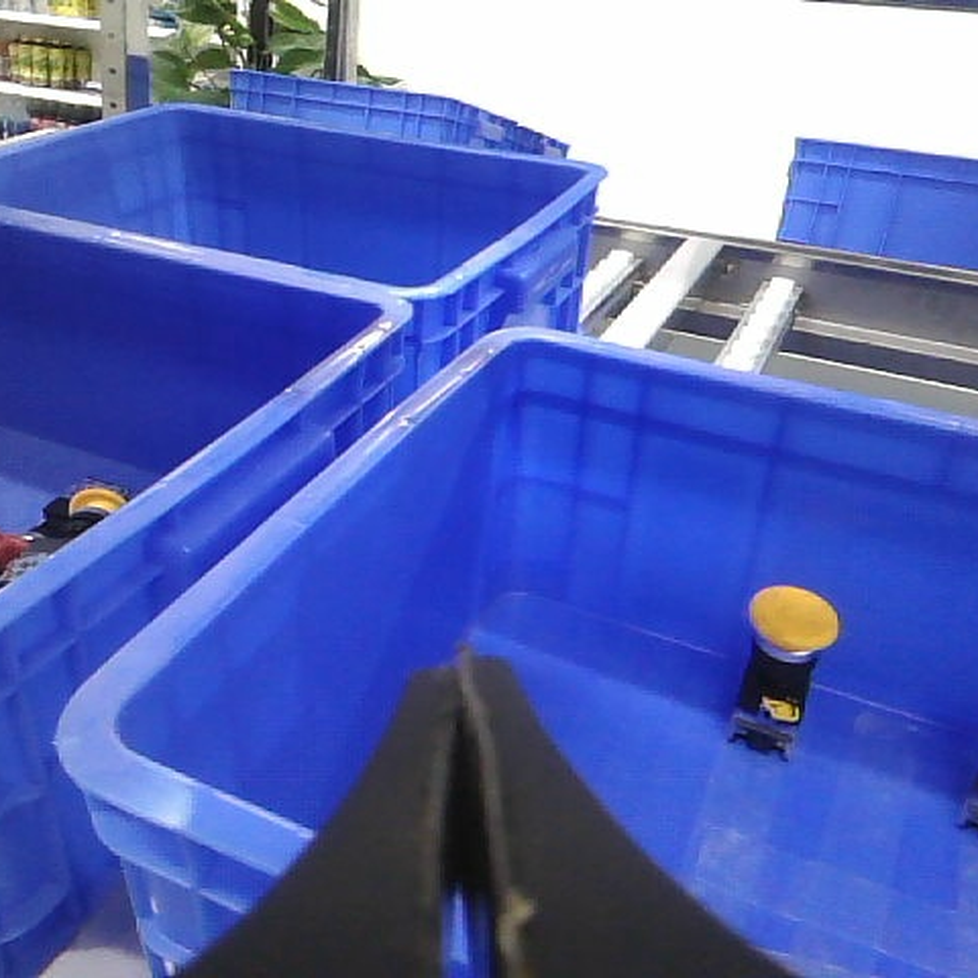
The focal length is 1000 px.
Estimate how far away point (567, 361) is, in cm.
49.1
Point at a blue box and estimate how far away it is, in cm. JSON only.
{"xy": [182, 184], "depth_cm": 92.8}
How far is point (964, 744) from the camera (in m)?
0.482
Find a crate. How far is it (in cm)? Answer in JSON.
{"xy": [23, 361], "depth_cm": 66.9}
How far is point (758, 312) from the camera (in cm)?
100.3
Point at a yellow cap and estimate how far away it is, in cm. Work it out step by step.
Pixel: (797, 620)
Edges: (750, 619), (838, 619)
Size in pixels = 838 - 750 = 88 px
Real size ~ 3.9 cm
Depth = focal length * real size / size in pixels = 1000 * 3.9 / 88 = 44.3 cm
